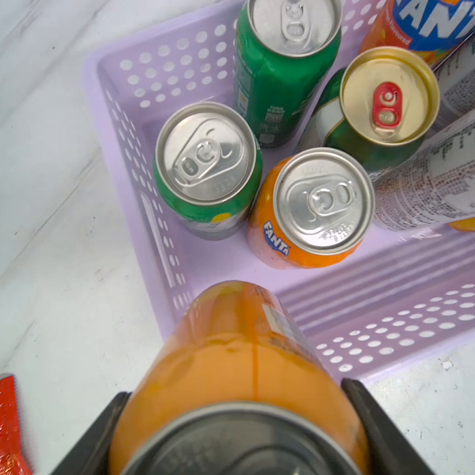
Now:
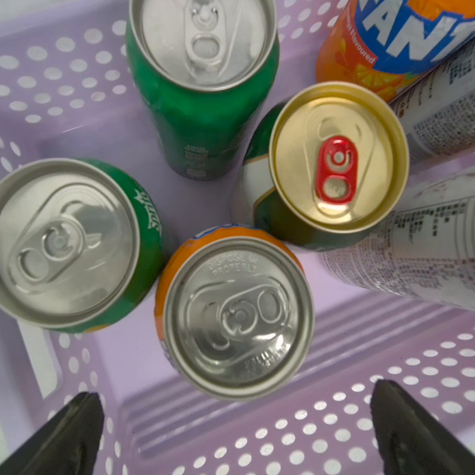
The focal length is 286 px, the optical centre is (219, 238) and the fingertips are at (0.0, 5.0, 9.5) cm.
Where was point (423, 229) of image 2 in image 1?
[453, 147]
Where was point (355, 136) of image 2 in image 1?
[399, 82]
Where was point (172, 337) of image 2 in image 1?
[277, 213]
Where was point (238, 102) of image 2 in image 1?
[313, 67]
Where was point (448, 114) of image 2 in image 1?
[472, 78]
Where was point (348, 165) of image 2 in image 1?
[395, 101]
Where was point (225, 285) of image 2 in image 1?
[312, 181]
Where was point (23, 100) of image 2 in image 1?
[144, 88]
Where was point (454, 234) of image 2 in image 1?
out of view
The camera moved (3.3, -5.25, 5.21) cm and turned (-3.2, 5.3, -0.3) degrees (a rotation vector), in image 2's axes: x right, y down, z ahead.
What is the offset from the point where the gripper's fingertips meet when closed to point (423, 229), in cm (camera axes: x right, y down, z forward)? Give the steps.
Same point in image 1: (453, 147)
Lens distortion: small, but non-square pixels can throw off triangulation
Depth ≈ 11.4 cm
Right of the camera = (x - centre x) · depth / focal length = (423 - 219) · 11.4 / 286 = 8.1 cm
Down from the camera = (y - centre y) · depth / focal length = (229 - 238) · 11.4 / 286 = -0.4 cm
Offset = (right, down, depth) - fingertips = (8.1, -0.4, 11.4) - (0.0, 5.0, 9.5) = (8.1, -5.4, 1.9) cm
Between the fingers? no
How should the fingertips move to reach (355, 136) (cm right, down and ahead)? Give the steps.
Same point in image 1: (399, 82)
Lens distortion: small, but non-square pixels can throw off triangulation
Depth ≈ 10.7 cm
Right of the camera ≈ 5.1 cm
Down from the camera ≈ -3.6 cm
Offset = (right, down, depth) - fingertips = (5.1, -3.6, 10.7) - (0.0, 5.0, 9.5) = (5.1, -8.6, 1.2) cm
Between the fingers? no
